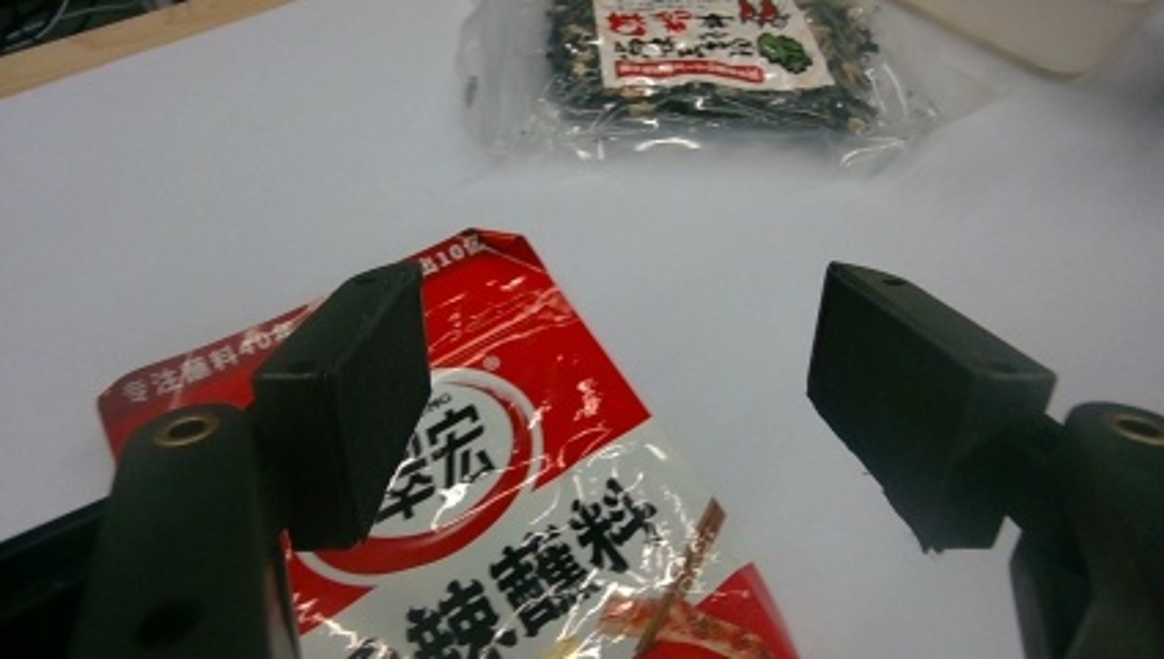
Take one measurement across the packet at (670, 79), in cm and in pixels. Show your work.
Physical span ~ 24.0 cm
Opposite edges: (465, 79), (904, 79)
Span in the image = 904 - 465 = 439 px
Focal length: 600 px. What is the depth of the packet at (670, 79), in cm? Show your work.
Distance = focal length * physical span / span in the image = 600 * 24.0 / 439 = 32.8 cm
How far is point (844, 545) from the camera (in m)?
0.199
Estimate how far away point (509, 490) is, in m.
0.196
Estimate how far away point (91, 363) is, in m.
0.218
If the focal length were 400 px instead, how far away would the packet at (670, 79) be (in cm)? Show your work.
Distance = focal length * physical span / span in the image = 400 * 24.0 / 439 = 21.9 cm
